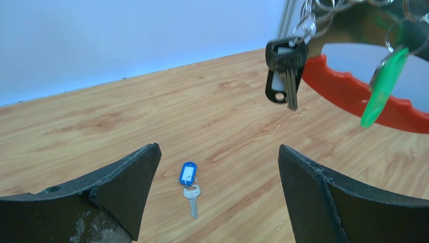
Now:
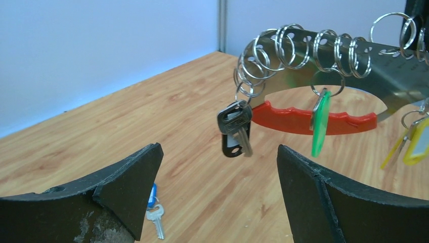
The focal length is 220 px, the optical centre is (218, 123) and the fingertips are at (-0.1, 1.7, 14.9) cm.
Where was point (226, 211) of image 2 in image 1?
[260, 208]
